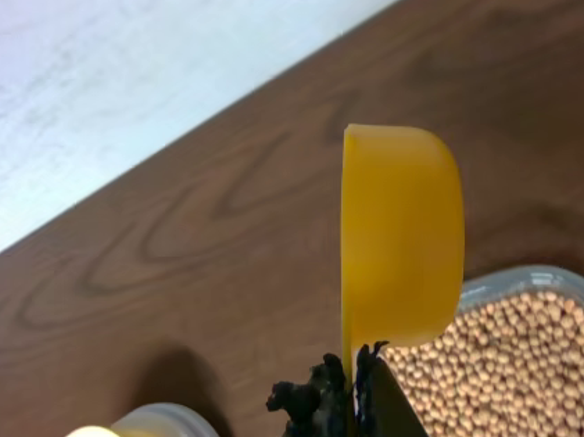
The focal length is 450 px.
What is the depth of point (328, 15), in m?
0.409
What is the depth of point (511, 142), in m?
0.345
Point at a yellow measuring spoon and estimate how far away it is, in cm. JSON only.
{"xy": [402, 240], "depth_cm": 9.5}
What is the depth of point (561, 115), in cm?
33.4
